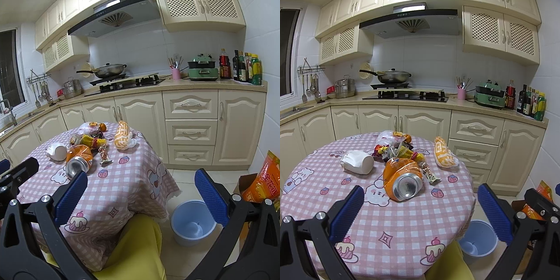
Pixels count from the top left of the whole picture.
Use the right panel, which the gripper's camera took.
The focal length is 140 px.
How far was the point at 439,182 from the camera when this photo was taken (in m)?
0.328

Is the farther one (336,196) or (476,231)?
(476,231)

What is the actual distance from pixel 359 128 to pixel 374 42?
3.796 ft

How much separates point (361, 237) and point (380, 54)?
1795 millimetres

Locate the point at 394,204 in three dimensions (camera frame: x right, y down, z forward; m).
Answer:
(-0.052, 0.131, 0.258)

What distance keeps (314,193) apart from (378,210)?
180 mm

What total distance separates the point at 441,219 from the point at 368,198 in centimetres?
16.0

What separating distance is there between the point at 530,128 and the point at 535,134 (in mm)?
80

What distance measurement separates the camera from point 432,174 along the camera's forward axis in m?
0.349

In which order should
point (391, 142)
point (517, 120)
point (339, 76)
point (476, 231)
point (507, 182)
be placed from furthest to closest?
point (339, 76), point (507, 182), point (517, 120), point (476, 231), point (391, 142)

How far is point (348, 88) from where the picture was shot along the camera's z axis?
1.476 metres

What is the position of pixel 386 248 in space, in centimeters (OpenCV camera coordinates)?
(-5.4, 17.2, 16.7)

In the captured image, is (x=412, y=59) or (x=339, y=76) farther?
(x=339, y=76)

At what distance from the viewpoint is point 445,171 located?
1.203ft

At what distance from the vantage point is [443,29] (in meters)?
1.054

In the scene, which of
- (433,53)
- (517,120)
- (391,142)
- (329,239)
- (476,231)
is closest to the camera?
(329,239)

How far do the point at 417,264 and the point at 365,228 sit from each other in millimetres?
113

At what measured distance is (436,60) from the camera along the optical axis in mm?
1322

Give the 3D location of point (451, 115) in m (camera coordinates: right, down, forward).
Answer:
(0.227, -0.177, 0.964)

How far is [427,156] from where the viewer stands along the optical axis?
44.4 cm

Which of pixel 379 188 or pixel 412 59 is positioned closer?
pixel 379 188

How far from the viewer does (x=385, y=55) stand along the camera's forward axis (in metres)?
1.424

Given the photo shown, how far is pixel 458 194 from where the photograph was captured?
0.942 feet
